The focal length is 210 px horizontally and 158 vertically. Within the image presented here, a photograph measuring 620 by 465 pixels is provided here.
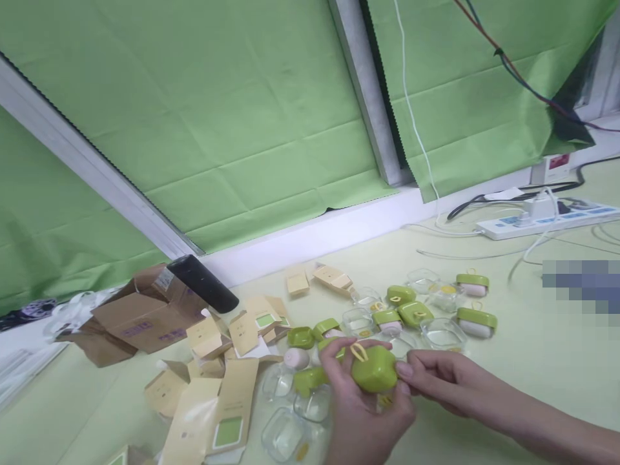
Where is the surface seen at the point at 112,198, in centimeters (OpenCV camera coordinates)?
(-53.3, -12.1, 52.6)

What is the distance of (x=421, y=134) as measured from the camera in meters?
0.584

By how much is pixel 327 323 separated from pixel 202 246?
54.0 cm

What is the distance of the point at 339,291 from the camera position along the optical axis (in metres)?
0.456

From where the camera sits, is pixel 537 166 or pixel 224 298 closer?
pixel 224 298

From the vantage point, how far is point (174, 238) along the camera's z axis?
1.993 feet

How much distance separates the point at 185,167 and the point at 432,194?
72.5cm

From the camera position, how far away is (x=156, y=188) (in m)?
0.558

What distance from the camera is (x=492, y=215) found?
1.955 feet

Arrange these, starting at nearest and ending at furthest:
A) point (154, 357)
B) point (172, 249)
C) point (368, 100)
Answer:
point (154, 357) → point (368, 100) → point (172, 249)

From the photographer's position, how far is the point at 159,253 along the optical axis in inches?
26.62

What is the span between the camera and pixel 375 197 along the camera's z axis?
0.667 m

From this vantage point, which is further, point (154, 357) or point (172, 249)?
point (172, 249)

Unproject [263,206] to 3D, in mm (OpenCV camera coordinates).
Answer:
(-149, -110, 655)

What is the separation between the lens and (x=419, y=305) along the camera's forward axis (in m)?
0.354

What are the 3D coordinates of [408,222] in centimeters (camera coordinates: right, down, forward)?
(30.5, -4.3, 66.6)

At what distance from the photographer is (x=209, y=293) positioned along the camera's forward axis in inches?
19.59

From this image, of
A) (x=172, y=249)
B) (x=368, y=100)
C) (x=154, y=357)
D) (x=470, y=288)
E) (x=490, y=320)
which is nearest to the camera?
(x=490, y=320)

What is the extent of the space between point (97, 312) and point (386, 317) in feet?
1.865

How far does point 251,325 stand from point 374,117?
0.732 metres

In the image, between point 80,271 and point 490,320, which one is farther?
point 80,271

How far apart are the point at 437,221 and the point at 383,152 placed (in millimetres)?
321

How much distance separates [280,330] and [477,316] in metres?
0.330
